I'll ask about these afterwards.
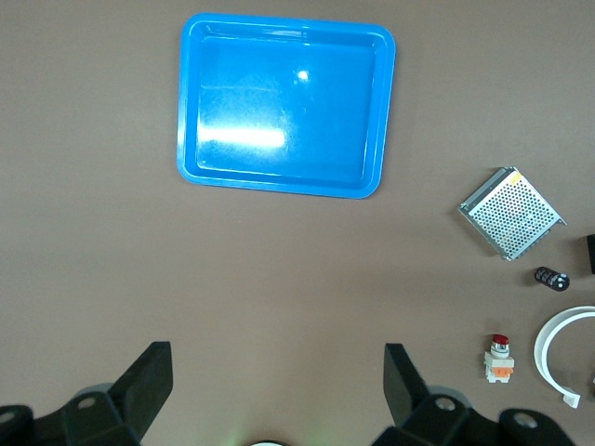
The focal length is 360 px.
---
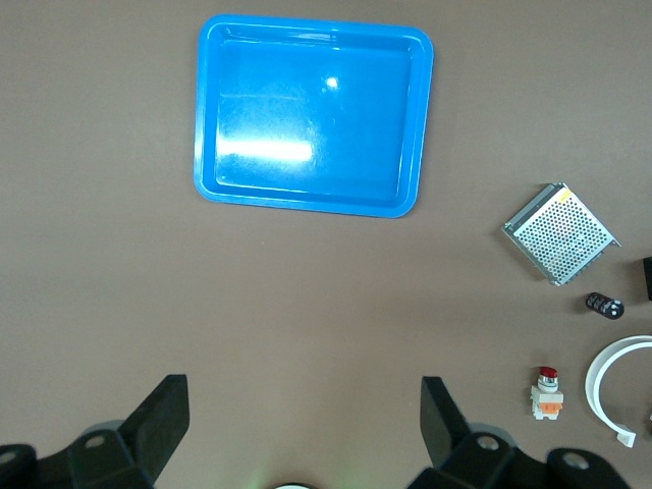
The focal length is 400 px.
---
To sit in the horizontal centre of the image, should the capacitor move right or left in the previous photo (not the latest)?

Left.

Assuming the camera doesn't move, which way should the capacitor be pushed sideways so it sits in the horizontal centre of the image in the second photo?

Left.

